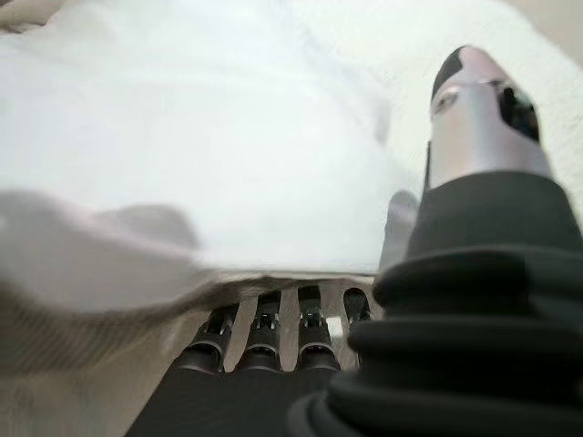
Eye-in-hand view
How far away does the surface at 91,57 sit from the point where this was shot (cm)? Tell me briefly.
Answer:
The surface at 91,57 sits about 17.0 centimeters away.
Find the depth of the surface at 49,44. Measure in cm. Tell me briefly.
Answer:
The depth is 17.0 centimeters.
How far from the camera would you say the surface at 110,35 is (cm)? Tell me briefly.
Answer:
Around 17.2 centimeters.
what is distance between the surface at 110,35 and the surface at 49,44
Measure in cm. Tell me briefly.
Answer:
Just about 3.7 centimeters.
